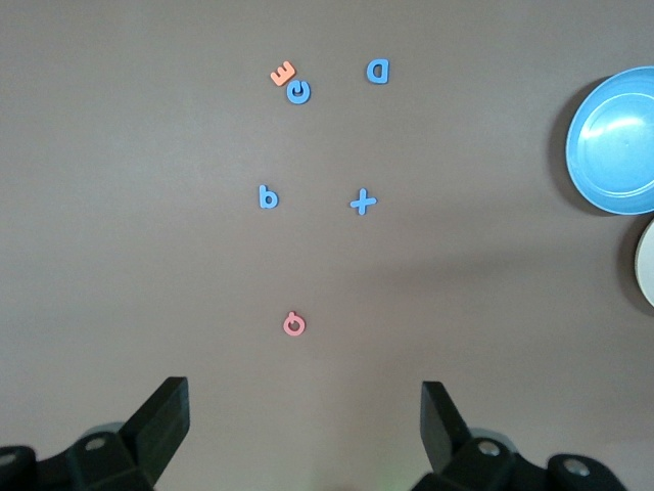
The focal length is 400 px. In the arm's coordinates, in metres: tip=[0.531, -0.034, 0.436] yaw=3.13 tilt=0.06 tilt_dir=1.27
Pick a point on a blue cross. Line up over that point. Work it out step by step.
Blue cross: pixel (364, 202)
Spot straight below the gripper: (329, 247)
Gap right in the picture: about 0.053 m
Gap up in the picture: about 0.068 m
Picture right, in the arm's axes = (cos(yaw), sin(yaw)) = (cos(3.13), sin(3.13)) = (-1.000, 0.012)
Picture up, in the arm's axes = (-sin(yaw), cos(yaw)) = (-0.012, -1.000)
Move = gap right * picture right + gap up * picture up = 0.053 * (-1.000, 0.012) + 0.068 * (-0.012, -1.000) = (-0.054, -0.067) m
Goal = tip + move = (0.531, -0.034) + (-0.054, -0.067) = (0.477, -0.101) m
Distance to move = sqrt((-0.054)^2 + (-0.067)^2) = 0.086 m
Lined up to begin with (within 0.02 m)? 0.086 >= 0.02, so no
